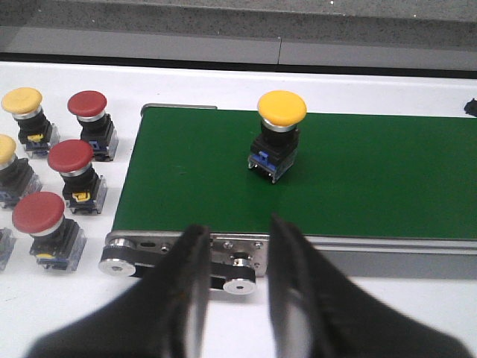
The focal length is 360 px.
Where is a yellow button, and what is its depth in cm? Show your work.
Location: (282, 107)
Endpoints: (258, 104), (306, 112)
Apparent size = sqrt((306 - 258)**2 + (112 - 104)**2) = 49 px
Actual size ~ 3.7 cm
Depth = focal length * actual size / apparent size = 360 * 3.7 / 49 = 27.2 cm
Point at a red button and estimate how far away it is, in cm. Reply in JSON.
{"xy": [37, 212], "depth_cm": 29.0}
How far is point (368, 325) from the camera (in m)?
0.06
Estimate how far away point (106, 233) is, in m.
0.36
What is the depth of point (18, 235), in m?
0.36
